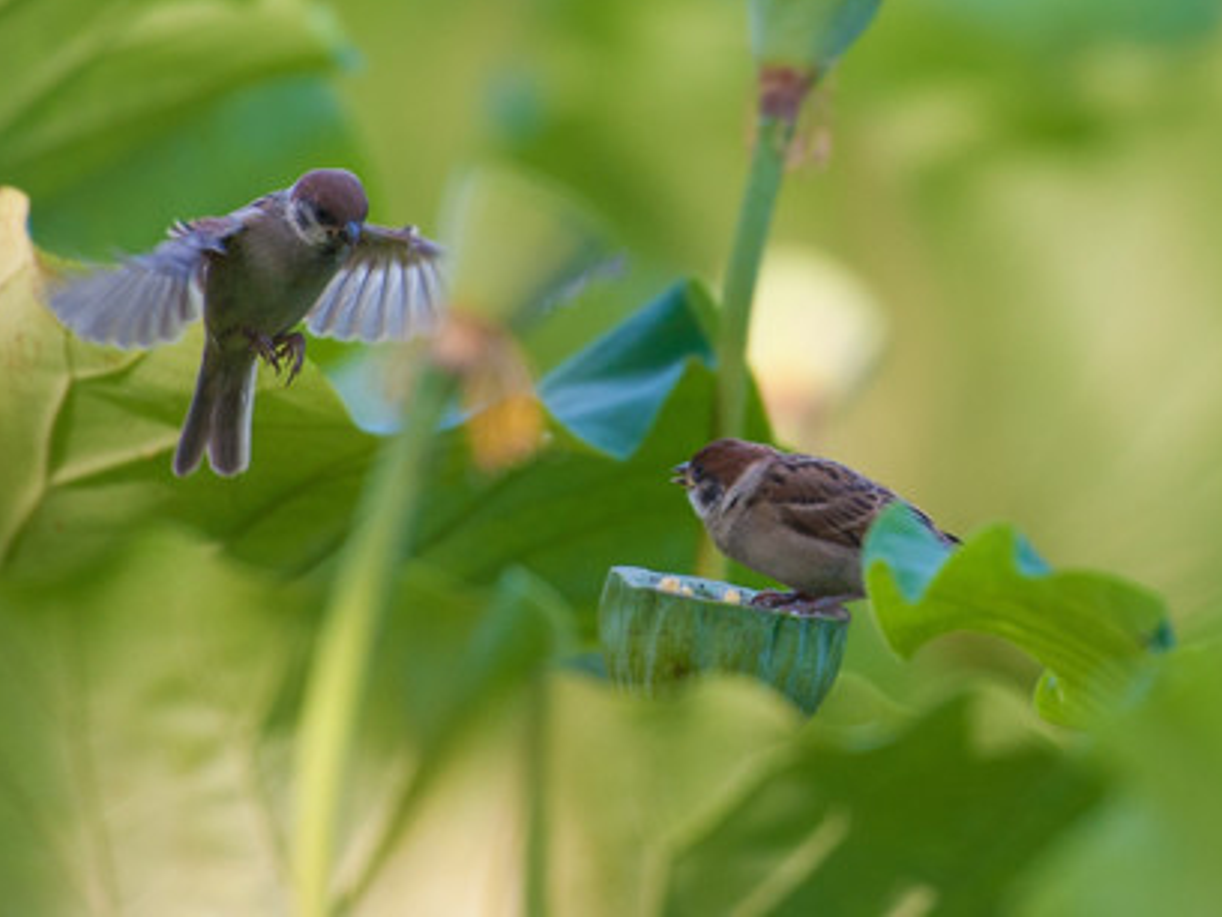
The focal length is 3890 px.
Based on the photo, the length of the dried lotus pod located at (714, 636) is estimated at 0.10 m.
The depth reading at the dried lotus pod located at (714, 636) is 1.52 m.
